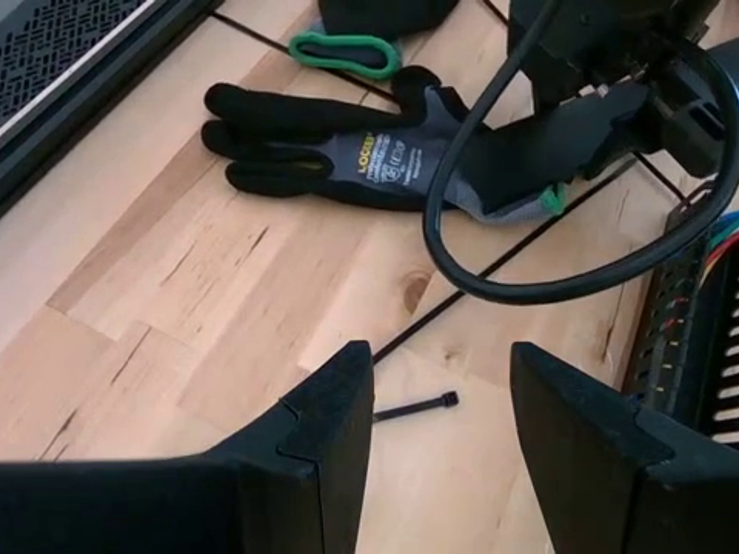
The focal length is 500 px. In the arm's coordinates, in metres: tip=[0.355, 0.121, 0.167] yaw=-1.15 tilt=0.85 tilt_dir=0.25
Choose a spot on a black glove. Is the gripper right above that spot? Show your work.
Black glove: pixel (353, 146)
Spot straight below the gripper: (364, 467)
Gap right in the picture ≈ -0.016 m
Gap up in the picture ≈ 0.189 m
Picture right, in the arm's axes = (cos(yaw), sin(yaw)) = (cos(-1.15), sin(-1.15)) = (0.408, -0.913)
Picture up, in the arm's axes = (-sin(yaw), cos(yaw)) = (0.913, 0.408)
Move = gap right * picture right + gap up * picture up = -0.016 * (0.408, -0.913) + 0.189 * (0.913, 0.408) = (0.166, 0.092) m
Target = tip + move = (0.355, 0.121) + (0.166, 0.092) = (0.521, 0.213) m
Length of the move = sqrt(0.166^2 + 0.092^2) = 0.190 m
Lined up (within 0.02 m)? 0.190 >= 0.02, so no
